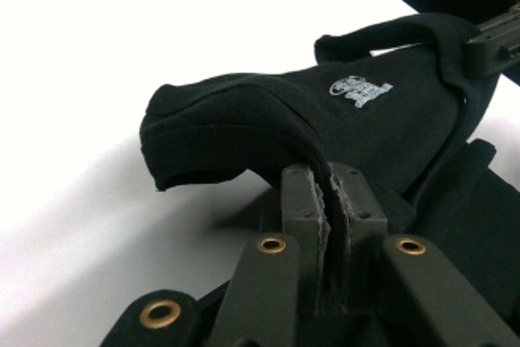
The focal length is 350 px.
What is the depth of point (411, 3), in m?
0.528
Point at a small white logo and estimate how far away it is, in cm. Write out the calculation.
Pixel: (360, 91)
Endpoints: (331, 85), (378, 96)
Size in pixels = √((378 − 331)² + (96 − 85)²) = 48 px
Physical size ≈ 2.4 cm
Distance from the camera = focal length × physical size / size in pixels = 350 × 2.4 / 48 = 17.5 cm
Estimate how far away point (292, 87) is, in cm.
14.9
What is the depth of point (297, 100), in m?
0.143
